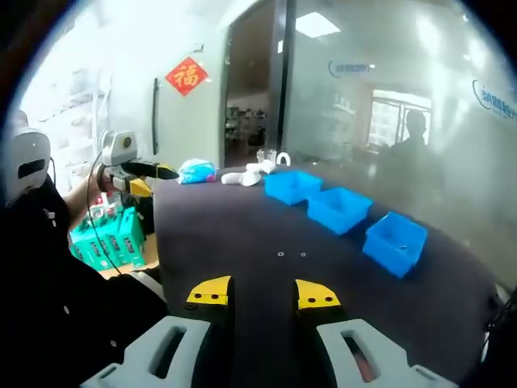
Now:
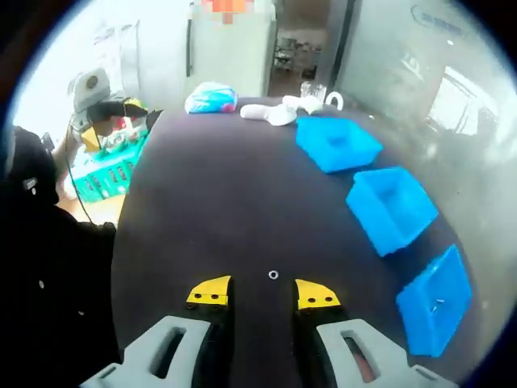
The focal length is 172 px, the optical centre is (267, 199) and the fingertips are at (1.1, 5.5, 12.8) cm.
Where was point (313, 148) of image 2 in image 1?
[278, 192]
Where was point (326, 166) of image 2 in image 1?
[289, 201]
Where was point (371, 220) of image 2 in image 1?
[326, 217]
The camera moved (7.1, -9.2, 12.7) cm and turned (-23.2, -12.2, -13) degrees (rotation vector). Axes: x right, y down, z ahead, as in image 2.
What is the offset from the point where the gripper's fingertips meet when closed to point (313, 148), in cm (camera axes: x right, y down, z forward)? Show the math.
Same point in image 1: (278, 192)
Lens distortion: too large to triangulate
Depth ≈ 29.4 cm
Right of the camera ≈ 8.4 cm
Down from the camera ≈ -9.4 cm
Offset = (right, down, depth) - fingertips = (8.4, -9.4, 29.4) - (1.1, 5.5, 12.8) = (7.3, -14.9, 16.6) cm
Is that point where the fingertips would close? no
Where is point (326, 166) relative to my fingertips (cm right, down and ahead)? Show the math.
Same point in image 1: (289, 201)
Lens distortion: small
With the camera's turn undone = (289, 201) rotated by (23.2, 12.2, 13) degrees = (339, 137)
Parallax in y = 137 - 166 = -29 px
Pixels from centre = 137 - 199 = -62 px
Depth = (focal length · move down - pixels from centre · move ahead) / parallax = (172 · (-9.2) - (-62) · 12.7) / (-29) = (-1582.4 - (-787.4)) / (-29) = -795 / (-29) = 27.4 cm
Right of the camera ≈ 10.0 cm
Down from the camera ≈ -5.5 cm
Offset = (right, down, depth) - fingertips = (10.0, -5.5, 27.4) - (1.1, 5.5, 12.8) = (8.9, -11.0, 14.6) cm
Is that point where the fingertips would close? no
